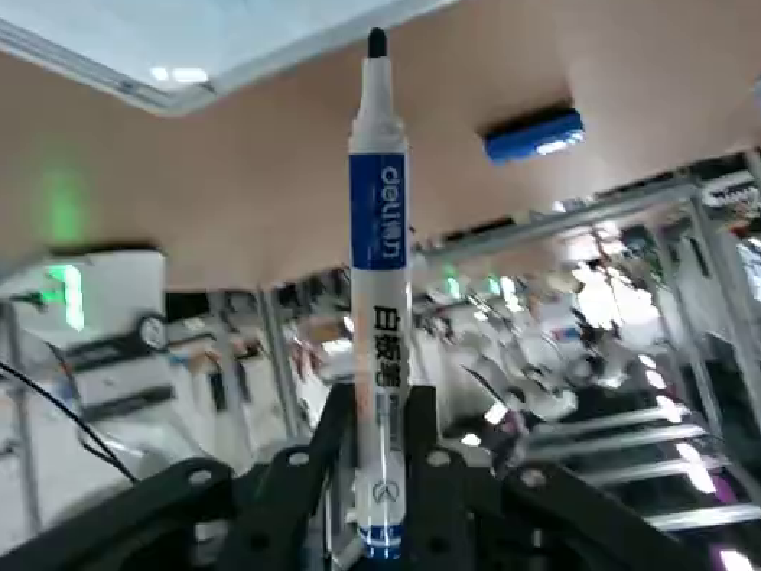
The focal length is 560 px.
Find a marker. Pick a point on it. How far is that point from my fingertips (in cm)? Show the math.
Where the fingertips would meet: at (385, 414), depth ≈ 15.6 cm
Marker: at (379, 140), depth ≈ 12.9 cm
Forward = object depth − fingertip depth = 12.9 − 15.6 = -2.7 cm
Right of the fingertips ≈ 0.0 cm
Down from the fingertips ≈ -7.2 cm
Distance = √(forward² + right² + down²) = √((-2.7)² + 0.0² + (-7.2)²) = 7.7 cm
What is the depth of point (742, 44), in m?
0.571
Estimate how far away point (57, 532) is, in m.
0.088
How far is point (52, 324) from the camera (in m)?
0.714
